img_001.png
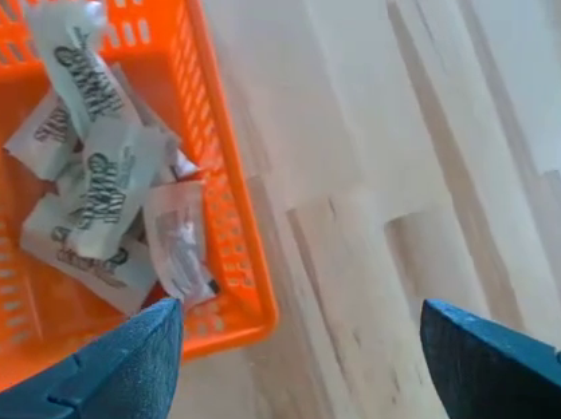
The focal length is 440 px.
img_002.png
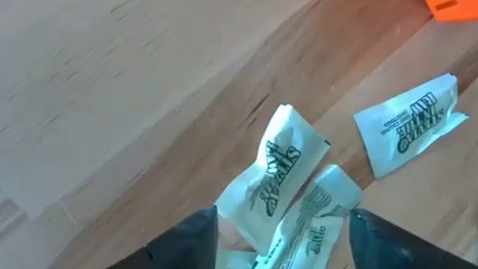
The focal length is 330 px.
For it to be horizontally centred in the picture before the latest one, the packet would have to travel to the right.
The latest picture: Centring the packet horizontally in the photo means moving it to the left.
